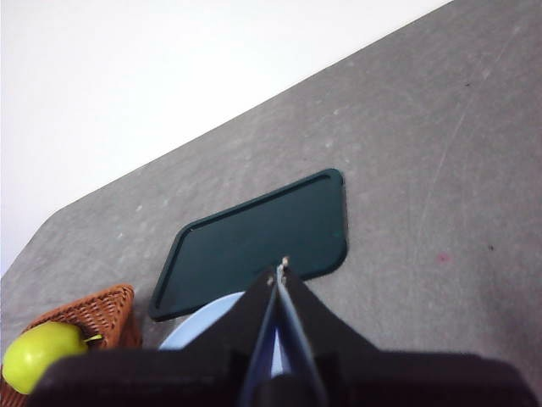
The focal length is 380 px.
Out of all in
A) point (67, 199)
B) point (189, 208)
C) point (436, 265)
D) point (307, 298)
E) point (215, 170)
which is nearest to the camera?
point (307, 298)

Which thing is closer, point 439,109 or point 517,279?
point 517,279

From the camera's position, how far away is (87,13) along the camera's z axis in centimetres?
71.6

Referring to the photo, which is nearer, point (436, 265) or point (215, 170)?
point (436, 265)

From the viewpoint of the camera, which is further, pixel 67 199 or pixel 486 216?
pixel 67 199

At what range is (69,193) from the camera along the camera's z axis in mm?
989

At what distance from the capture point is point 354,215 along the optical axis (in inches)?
16.21

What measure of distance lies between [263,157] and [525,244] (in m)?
0.406

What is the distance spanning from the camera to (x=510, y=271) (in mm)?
283

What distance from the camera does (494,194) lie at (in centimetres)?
33.6

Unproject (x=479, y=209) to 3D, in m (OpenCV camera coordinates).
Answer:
(0.176, 0.006, 0.334)

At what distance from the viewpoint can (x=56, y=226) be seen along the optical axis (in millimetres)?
942

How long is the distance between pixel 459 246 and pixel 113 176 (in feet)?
2.776

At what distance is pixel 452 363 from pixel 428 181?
36.0 cm

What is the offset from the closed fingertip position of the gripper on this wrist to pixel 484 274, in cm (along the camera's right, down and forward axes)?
(15.6, 2.5, 16.8)

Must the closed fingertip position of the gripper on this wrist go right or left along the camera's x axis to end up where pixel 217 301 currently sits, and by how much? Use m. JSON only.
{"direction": "left", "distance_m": 0.063}

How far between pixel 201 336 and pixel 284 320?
0.099 ft

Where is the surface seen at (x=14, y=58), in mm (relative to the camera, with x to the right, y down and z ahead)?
(-536, -294, 778)

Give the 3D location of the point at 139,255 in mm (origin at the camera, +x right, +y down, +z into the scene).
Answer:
(-220, 84, 607)

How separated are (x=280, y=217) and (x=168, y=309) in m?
0.172

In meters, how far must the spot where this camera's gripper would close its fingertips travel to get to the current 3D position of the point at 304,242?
0.292

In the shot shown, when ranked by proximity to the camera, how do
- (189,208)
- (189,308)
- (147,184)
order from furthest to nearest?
(147,184) → (189,208) → (189,308)

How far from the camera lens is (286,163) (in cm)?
56.6

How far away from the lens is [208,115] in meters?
0.829

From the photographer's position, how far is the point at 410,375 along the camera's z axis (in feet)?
0.177

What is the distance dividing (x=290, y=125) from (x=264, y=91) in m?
0.171

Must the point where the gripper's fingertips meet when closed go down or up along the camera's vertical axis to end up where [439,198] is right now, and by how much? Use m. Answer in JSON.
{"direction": "up", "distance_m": 0.033}
